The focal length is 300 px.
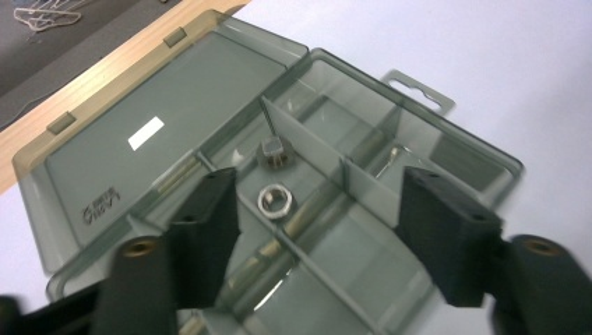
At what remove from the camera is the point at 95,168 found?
0.220 meters

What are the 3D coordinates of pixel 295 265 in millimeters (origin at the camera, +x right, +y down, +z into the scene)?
(0, 55, 171)

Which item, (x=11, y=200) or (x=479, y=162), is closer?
(x=479, y=162)

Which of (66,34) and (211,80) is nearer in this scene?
(211,80)

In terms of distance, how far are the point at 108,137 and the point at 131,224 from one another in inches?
4.33

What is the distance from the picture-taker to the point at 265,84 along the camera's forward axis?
227 millimetres

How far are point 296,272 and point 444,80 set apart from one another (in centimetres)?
16.5

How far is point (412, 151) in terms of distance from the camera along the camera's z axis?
0.188m

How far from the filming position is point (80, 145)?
0.230 m

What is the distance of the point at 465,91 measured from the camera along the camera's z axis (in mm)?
205

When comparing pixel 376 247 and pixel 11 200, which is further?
pixel 11 200

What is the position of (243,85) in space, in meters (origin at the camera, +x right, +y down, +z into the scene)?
(-0.040, -0.063, 0.232)

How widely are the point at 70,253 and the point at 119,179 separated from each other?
58 mm

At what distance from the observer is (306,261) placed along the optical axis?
0.446ft

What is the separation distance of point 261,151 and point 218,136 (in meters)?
0.029

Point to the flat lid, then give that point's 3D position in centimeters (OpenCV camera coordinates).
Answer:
[154, 119], at (-10.9, -3.7, 23.2)

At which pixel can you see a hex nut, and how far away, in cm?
(275, 201), 18.6 cm

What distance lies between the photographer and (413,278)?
158 mm

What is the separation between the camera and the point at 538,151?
0.179 metres
